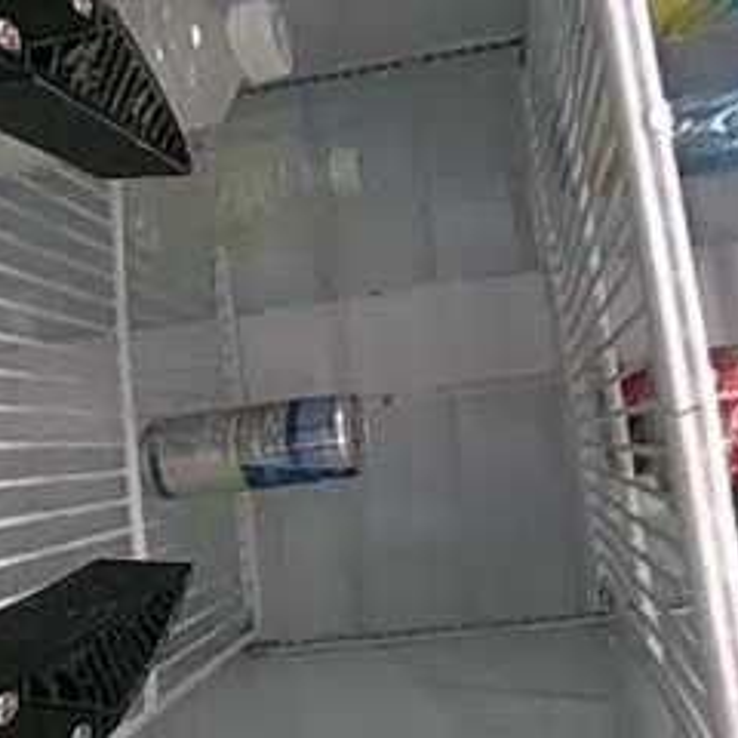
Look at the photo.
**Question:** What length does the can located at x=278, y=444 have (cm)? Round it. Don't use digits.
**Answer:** Fourteen centimetres.

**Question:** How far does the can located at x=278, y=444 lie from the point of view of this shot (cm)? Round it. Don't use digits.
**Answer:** Thirty-nine centimetres.

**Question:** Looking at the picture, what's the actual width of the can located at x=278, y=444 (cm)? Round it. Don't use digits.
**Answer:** Five centimetres.

